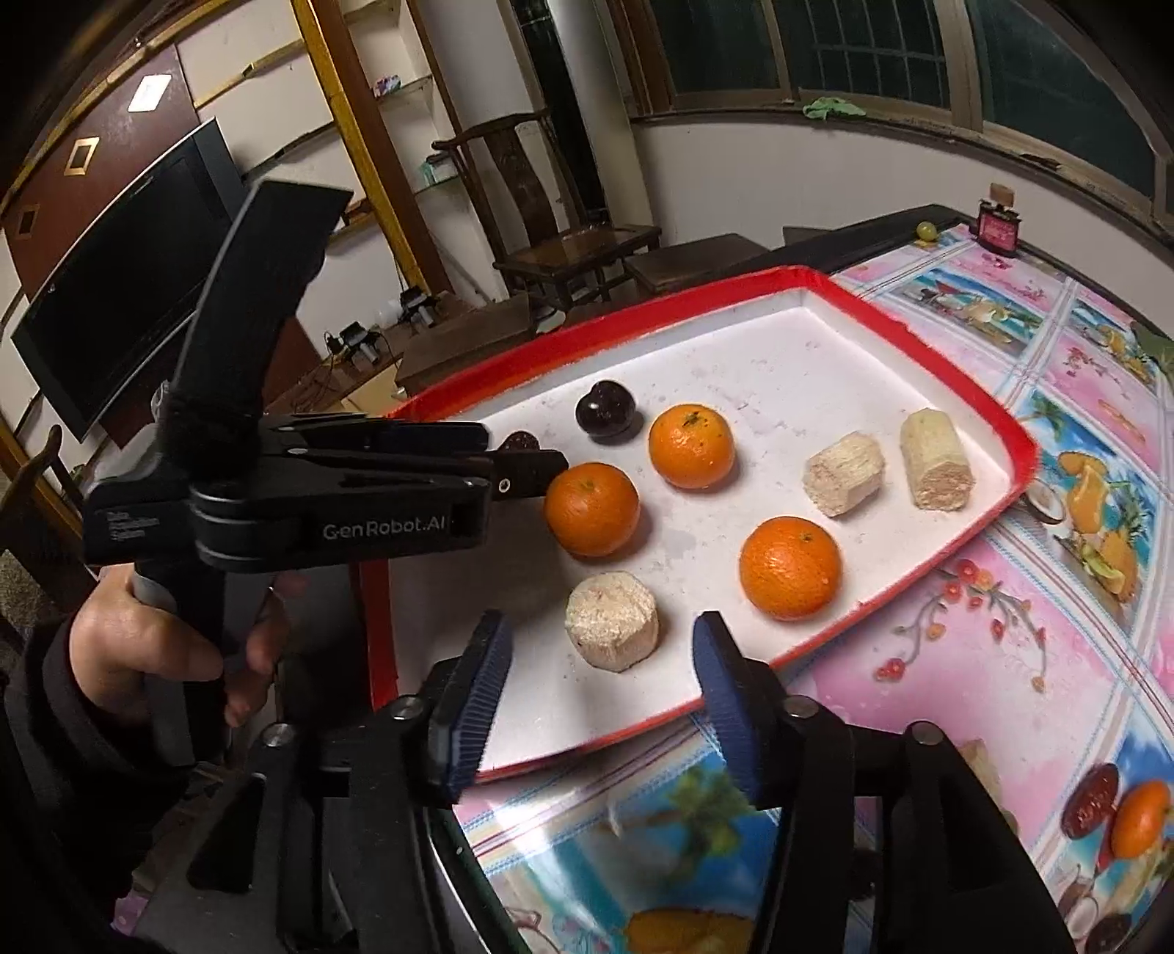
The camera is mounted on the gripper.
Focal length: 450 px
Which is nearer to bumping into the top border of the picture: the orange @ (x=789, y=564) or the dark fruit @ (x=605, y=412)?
the dark fruit

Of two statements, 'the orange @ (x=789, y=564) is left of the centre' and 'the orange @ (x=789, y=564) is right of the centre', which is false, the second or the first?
the first

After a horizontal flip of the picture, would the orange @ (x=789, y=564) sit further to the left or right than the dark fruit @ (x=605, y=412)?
left

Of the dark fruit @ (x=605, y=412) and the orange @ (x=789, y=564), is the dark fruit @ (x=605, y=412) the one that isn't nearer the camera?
yes

